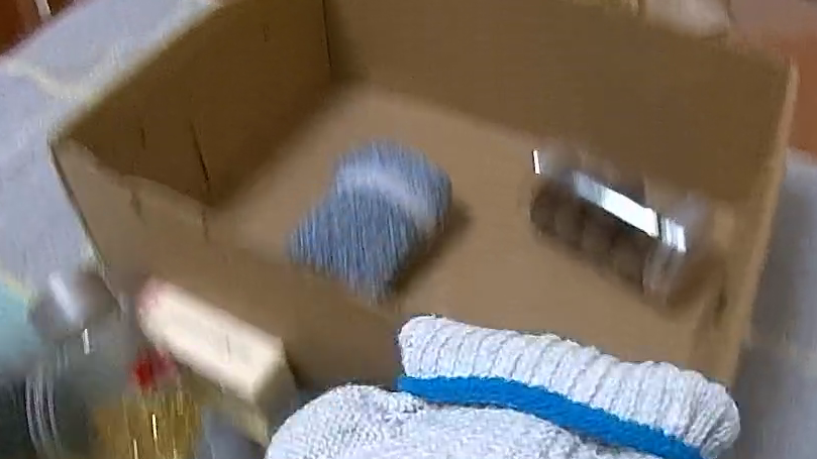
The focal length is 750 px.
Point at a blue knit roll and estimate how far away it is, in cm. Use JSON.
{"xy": [386, 199], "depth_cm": 36.4}
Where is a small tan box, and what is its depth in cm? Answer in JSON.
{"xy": [195, 166], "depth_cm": 39.0}
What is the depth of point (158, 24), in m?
0.546
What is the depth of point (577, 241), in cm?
38.6
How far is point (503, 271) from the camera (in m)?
0.390
